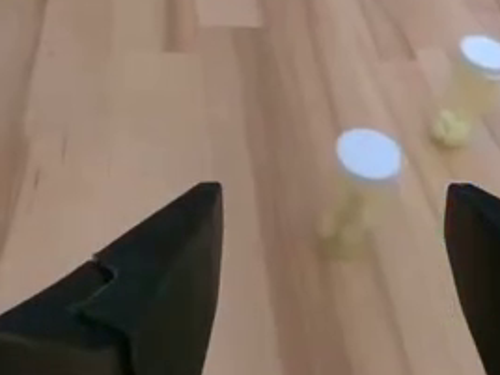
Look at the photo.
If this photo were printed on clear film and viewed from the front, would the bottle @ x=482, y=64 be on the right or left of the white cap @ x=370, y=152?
Right.
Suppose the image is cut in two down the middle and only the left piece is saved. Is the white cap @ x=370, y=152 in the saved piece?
No.
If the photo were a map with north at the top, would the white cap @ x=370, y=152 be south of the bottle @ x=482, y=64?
Yes.
